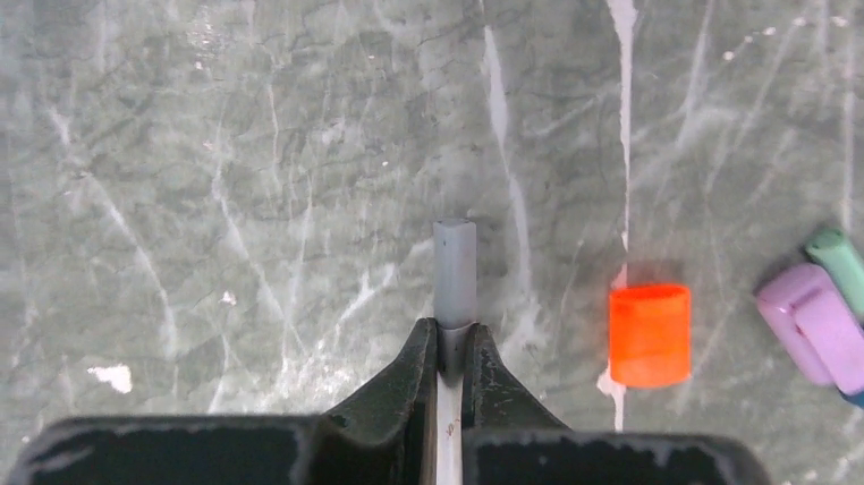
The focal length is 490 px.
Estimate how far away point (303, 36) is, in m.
0.140
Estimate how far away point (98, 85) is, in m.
0.143
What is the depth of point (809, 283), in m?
0.155
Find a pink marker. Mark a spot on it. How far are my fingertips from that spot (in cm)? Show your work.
Where the fingertips would meet: at (459, 332), depth ~ 14.9 cm
Pink marker: at (803, 306), depth ~ 15.4 cm
Ahead = object depth - fingertip depth = 15.4 - 14.9 = 0.5 cm
Right of the fingertips ~ 10.9 cm
Down from the fingertips ~ -0.7 cm
Total distance = sqrt(ahead**2 + right**2 + down**2) = sqrt(0.5**2 + 10.9**2 + (-0.7)**2) = 10.9 cm
